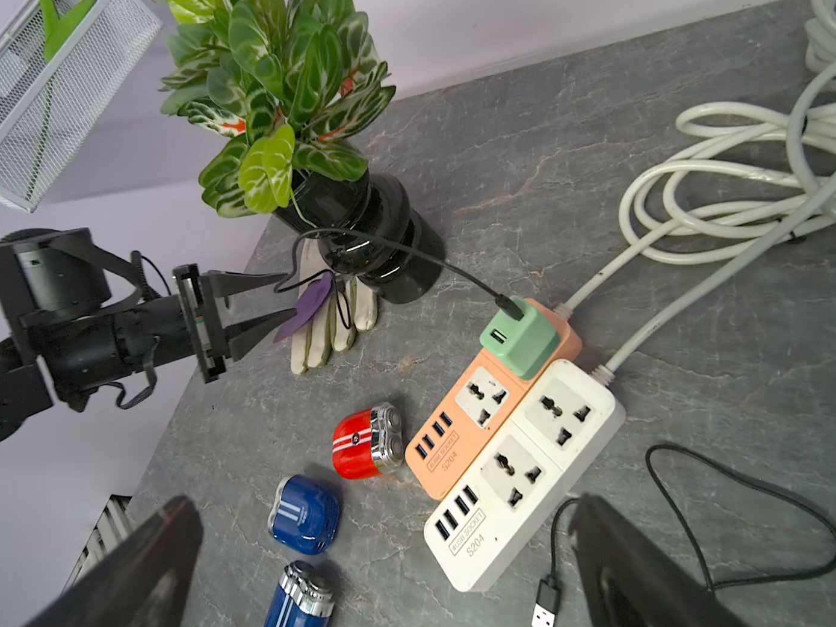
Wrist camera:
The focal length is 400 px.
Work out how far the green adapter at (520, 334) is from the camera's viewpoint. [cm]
26.5 cm.
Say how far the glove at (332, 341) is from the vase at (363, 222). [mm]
They're about 159 mm apart.
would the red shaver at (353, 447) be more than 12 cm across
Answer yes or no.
no
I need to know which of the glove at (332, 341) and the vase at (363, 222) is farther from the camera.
The glove, it's more distant.
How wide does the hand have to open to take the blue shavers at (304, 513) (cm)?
About 6.6 cm across.
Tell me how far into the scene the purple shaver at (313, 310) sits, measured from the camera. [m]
Estimated at 0.516 m.
